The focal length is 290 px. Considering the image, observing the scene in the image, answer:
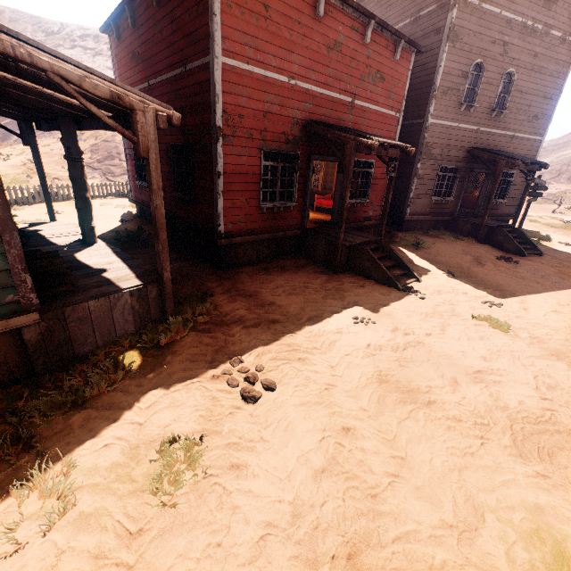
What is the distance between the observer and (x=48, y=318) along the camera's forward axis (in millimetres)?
3975

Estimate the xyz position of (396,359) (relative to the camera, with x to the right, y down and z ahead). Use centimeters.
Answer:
(191, 128, 490)

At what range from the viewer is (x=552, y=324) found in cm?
646

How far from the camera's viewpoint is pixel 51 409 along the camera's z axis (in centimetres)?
361

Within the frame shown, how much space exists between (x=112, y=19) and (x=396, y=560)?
49.1 feet

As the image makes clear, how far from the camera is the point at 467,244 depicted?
41.4ft

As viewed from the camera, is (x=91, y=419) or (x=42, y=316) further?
(x=42, y=316)

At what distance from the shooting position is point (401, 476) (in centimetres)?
311

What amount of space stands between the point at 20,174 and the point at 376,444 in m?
26.6

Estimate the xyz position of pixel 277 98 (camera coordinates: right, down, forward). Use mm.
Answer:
(-221, -4864, 7430)

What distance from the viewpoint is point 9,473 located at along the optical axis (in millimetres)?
2904

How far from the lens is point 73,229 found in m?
7.77

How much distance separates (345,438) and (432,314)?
4.20 m

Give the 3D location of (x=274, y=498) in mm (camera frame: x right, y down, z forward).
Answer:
(-110, 2105, 2824)

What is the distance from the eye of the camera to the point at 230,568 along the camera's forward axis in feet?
7.68

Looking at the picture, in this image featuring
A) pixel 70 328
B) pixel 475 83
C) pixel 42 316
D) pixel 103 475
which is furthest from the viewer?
pixel 475 83

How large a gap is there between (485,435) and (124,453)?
4.36 metres

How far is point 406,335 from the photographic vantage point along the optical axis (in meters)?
5.70

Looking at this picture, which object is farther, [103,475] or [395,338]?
[395,338]

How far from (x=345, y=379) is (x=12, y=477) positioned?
4014 mm

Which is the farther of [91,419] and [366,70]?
[366,70]

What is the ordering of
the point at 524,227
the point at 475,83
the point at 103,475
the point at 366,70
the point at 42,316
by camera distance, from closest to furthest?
1. the point at 103,475
2. the point at 42,316
3. the point at 366,70
4. the point at 475,83
5. the point at 524,227

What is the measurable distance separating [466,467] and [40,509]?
14.3ft
